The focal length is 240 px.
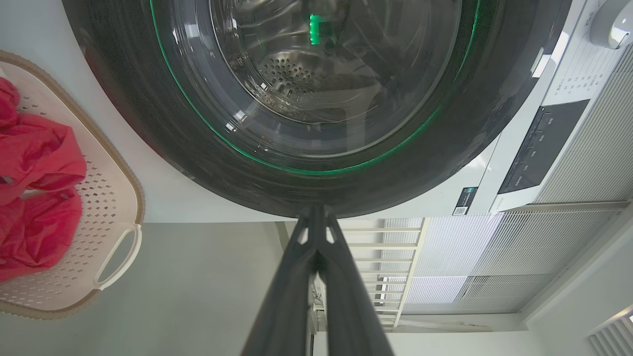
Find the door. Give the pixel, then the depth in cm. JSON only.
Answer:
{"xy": [163, 124], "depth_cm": 29.1}

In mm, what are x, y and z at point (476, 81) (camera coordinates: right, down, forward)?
(173, -95, 256)

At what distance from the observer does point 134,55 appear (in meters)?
0.250

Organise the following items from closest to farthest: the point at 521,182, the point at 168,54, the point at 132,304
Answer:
1. the point at 168,54
2. the point at 521,182
3. the point at 132,304

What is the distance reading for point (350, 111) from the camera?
1.077ft

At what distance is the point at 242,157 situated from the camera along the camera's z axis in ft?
1.083

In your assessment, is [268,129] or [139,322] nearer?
[268,129]

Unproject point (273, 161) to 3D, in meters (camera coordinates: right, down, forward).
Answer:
(-0.057, -0.012, 0.335)

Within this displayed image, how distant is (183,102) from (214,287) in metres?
0.773

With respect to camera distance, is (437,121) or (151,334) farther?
(151,334)

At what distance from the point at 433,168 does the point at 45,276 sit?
0.535m

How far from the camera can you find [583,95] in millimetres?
281

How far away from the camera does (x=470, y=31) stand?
9.44 inches

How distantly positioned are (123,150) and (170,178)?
78mm

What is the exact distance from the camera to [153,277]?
0.579 m

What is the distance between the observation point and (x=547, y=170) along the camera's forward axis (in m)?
0.356

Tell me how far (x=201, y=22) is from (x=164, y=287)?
63.1 cm

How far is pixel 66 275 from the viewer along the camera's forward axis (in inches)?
12.44
